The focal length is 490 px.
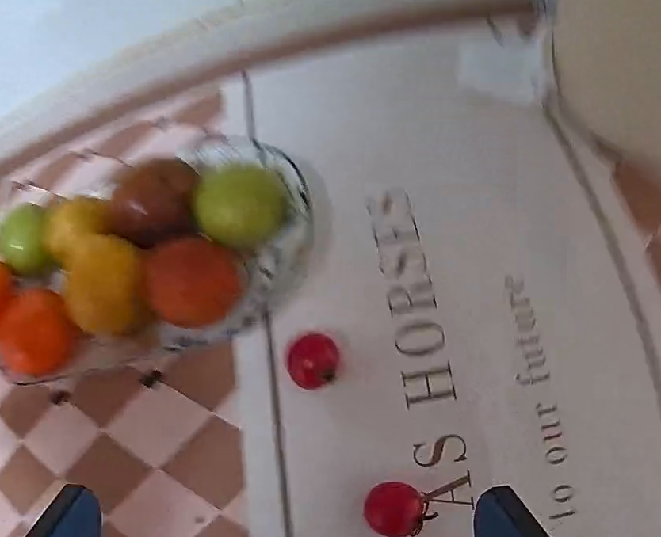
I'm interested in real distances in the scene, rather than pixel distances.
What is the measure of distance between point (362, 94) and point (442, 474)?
11.36 inches

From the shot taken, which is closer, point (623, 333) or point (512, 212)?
point (623, 333)

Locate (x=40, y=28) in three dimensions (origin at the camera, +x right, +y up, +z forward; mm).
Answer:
(-260, 241, 363)

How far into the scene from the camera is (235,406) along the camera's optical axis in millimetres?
281

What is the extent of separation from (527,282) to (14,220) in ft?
1.200

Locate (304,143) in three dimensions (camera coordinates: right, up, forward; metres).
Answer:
(-0.018, 0.096, 0.367)

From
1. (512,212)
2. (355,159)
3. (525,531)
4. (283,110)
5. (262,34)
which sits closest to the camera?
(525,531)

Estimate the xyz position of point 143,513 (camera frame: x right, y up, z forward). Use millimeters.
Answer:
(-116, -149, 259)

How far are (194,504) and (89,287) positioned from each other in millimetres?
147

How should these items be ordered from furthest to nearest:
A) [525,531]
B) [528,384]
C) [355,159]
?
1. [355,159]
2. [528,384]
3. [525,531]

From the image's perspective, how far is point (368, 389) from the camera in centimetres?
27.0

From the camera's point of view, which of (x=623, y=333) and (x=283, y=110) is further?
(x=283, y=110)

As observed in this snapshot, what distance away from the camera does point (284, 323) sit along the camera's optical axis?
0.300 meters

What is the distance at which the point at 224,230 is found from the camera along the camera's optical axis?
0.282 m

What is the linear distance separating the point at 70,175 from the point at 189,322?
0.848 feet

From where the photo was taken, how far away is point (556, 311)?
0.878ft

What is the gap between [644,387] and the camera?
0.772ft

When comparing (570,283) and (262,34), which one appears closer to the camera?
(570,283)

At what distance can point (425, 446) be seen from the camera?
24.8 centimetres

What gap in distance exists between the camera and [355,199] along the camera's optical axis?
333 mm

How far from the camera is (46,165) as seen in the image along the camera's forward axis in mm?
444

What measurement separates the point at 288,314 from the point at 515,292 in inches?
5.51
